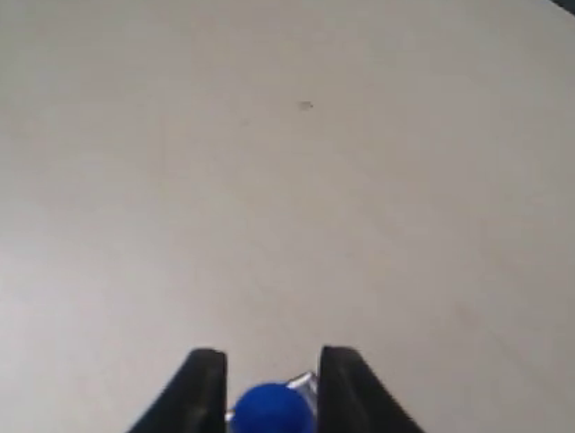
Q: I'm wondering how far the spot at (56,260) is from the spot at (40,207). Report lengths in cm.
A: About 3.1cm.
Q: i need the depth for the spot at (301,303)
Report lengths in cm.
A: 26.2cm, roughly.
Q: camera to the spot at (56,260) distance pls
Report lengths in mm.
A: Depth: 271mm.
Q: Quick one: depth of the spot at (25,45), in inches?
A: The spot at (25,45) sits about 14.6in away.
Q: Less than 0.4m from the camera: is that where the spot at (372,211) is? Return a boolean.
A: true
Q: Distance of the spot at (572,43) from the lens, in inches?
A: Roughly 15.6in from the viewpoint.
